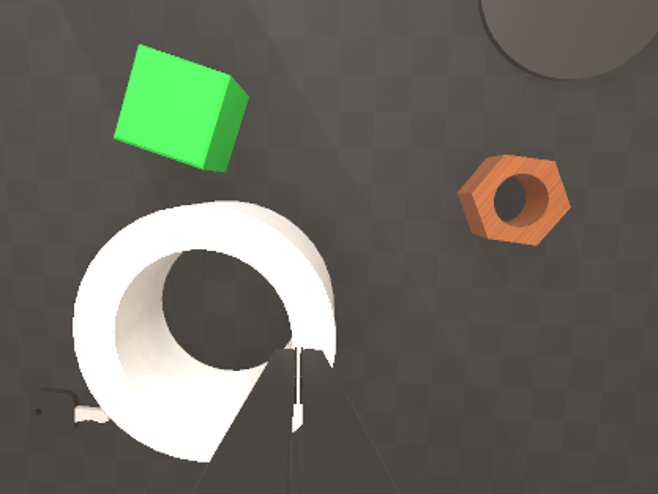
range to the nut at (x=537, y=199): 19.0 cm
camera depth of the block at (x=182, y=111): 15.4 cm
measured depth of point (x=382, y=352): 21.3 cm
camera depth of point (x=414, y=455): 22.2 cm
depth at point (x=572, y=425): 22.0 cm
